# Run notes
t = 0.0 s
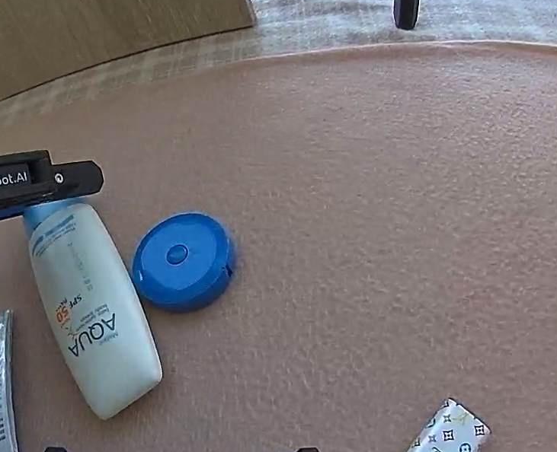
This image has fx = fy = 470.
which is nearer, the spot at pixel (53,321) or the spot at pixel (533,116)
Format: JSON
{"result": "spot at pixel (53,321)"}
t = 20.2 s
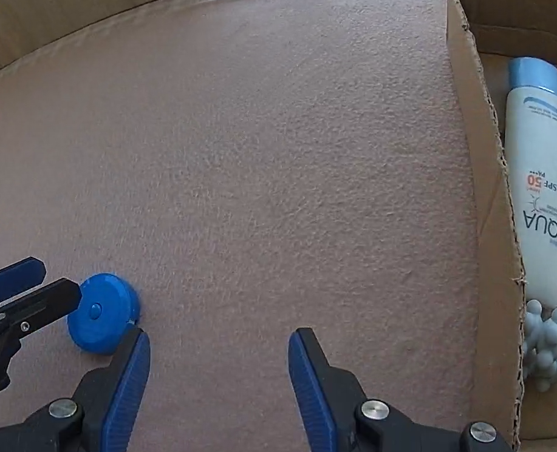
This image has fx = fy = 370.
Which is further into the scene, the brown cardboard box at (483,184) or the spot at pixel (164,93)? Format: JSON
{"result": "spot at pixel (164,93)"}
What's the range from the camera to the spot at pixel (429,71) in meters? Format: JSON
{"result_m": 0.231}
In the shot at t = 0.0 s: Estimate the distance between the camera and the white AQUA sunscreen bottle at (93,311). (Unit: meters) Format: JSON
{"result_m": 0.195}
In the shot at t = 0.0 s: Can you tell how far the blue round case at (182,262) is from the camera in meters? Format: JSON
{"result_m": 0.213}
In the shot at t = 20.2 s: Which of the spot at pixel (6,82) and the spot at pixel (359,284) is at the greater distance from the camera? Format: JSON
{"result": "spot at pixel (6,82)"}
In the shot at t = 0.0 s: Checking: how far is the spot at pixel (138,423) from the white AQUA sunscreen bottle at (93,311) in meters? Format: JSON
{"result_m": 0.054}
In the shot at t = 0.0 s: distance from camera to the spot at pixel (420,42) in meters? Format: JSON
{"result_m": 0.284}
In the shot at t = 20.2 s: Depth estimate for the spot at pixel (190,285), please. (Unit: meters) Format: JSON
{"result_m": 0.204}
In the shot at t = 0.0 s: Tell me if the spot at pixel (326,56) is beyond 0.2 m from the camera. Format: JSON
{"result": true}
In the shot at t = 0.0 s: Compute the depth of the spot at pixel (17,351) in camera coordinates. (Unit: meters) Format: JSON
{"result_m": 0.223}
